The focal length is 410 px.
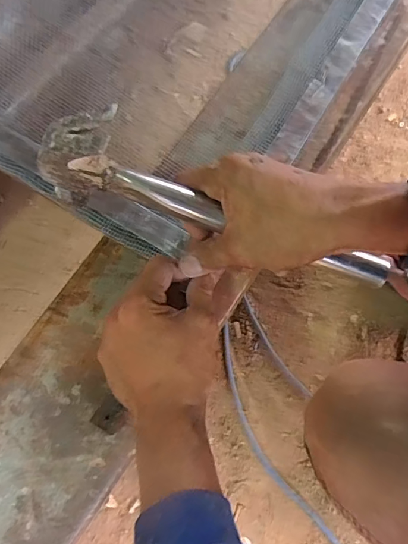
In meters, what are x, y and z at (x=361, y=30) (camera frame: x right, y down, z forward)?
(0.173, -0.265, 0.460)

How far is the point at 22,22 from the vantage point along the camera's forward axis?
1.03m

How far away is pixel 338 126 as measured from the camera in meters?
0.46

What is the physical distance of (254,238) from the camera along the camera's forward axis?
28.2 centimetres

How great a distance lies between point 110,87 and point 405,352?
81.8 cm

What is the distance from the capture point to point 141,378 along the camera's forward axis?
31.8cm

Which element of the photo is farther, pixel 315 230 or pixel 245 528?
pixel 245 528

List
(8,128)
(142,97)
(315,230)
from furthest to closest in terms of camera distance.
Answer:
(142,97)
(8,128)
(315,230)

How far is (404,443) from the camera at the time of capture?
329 mm

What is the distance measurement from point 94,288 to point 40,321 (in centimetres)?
6.0

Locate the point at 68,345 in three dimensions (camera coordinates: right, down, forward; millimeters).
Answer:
(-129, 71, 395)

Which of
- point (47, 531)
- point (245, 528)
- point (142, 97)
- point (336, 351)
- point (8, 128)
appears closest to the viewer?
point (47, 531)

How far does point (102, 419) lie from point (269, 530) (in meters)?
0.42

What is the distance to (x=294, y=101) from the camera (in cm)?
43.9

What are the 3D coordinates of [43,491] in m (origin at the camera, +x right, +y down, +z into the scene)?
(-0.142, 0.195, 0.364)

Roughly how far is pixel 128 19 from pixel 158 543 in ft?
3.56

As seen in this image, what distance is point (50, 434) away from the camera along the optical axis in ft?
1.23

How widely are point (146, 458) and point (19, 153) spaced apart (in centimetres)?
31.7

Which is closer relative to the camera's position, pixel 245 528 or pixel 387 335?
pixel 245 528

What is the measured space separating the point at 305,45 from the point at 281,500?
62.7 cm

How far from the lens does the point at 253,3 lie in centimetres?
103.3

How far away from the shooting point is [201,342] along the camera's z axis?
32.1 cm

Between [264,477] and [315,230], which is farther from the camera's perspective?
[264,477]
